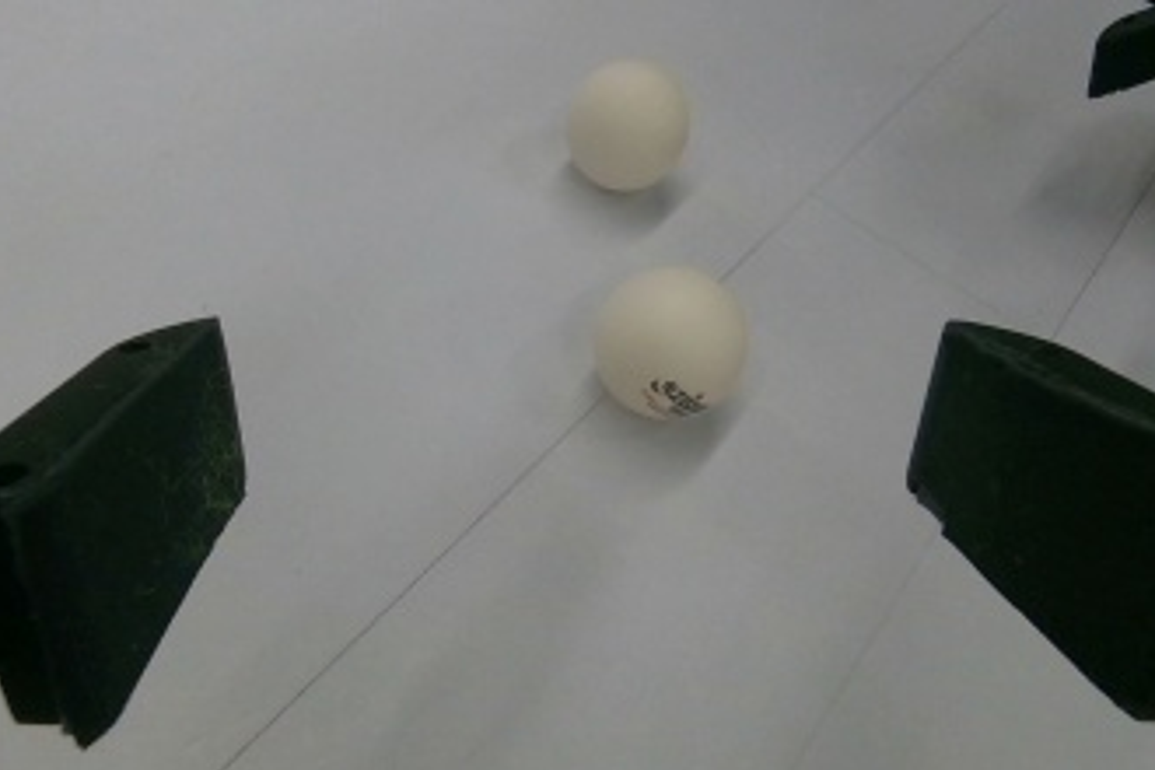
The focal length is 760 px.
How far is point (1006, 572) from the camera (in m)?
0.083
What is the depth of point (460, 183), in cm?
25.2
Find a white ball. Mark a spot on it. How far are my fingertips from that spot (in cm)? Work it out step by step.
Where the fingertips would meet: pixel (561, 387), depth ~ 10.8 cm
White ball: pixel (670, 327), depth ~ 18.4 cm
Ahead = object depth - fingertip depth = 18.4 - 10.8 = 7.6 cm
Right of the fingertips ~ 3.0 cm
Down from the fingertips ~ -1.8 cm
Straight-line distance = sqrt(ahead**2 + right**2 + down**2) = sqrt(7.6**2 + 3.0**2 + (-1.8)**2) = 8.4 cm
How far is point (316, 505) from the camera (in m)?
0.188
